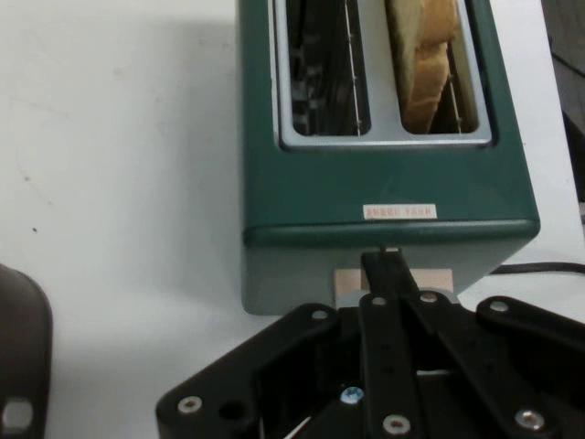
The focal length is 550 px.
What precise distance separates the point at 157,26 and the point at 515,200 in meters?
0.331

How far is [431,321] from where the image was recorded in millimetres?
137

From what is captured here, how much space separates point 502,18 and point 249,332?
0.343 m

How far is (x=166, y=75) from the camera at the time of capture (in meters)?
0.432

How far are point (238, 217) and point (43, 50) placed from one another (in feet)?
0.677

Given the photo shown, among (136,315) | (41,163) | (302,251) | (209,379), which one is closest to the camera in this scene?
(209,379)

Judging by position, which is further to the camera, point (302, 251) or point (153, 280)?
point (153, 280)

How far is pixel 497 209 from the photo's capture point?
0.752ft

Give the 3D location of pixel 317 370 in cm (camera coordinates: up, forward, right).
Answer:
(-3.8, 13.9, 0.6)

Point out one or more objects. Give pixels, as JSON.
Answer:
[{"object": "lever", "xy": [347, 283]}]

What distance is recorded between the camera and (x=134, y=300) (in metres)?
0.363

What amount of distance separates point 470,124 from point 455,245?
5.8 centimetres

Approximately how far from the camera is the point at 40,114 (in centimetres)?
41.2

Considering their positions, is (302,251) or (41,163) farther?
(41,163)

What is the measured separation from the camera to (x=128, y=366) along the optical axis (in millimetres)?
348

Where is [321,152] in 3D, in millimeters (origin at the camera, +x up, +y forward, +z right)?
(28, 234, 12)

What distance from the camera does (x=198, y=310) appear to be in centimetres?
36.3

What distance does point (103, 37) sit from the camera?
1.449 feet
